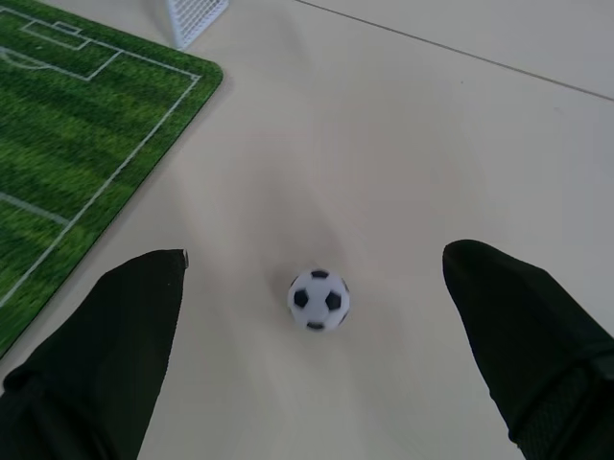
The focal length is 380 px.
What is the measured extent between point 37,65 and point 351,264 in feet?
0.673

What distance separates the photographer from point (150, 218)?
0.546 ft

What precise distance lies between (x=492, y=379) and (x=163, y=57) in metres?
0.229

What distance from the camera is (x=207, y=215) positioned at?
170mm

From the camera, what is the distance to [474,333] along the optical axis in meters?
0.087

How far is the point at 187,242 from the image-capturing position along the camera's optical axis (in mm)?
161

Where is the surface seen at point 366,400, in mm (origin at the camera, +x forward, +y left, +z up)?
(132, -23, -60)

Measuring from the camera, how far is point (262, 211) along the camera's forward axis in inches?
6.82

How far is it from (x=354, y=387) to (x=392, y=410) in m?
0.015

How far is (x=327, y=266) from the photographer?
6.25 inches

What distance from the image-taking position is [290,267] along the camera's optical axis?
0.158 m

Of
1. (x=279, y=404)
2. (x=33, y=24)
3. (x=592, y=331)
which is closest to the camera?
(x=592, y=331)

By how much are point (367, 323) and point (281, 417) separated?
4.6 centimetres

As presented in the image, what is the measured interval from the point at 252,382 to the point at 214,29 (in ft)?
0.702

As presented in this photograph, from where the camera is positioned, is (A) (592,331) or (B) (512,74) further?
(B) (512,74)

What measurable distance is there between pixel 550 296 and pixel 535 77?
0.244 meters

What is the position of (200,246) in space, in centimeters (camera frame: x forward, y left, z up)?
(16.1, 4.3, -0.7)

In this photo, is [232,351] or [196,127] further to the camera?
[196,127]

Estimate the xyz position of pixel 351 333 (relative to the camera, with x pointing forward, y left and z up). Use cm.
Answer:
(14.3, -1.9, -4.0)

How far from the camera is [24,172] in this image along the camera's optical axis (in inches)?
6.76

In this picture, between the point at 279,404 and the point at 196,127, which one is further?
the point at 196,127

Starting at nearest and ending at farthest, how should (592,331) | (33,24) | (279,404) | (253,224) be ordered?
1. (592,331)
2. (279,404)
3. (253,224)
4. (33,24)

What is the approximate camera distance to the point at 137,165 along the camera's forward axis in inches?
7.06
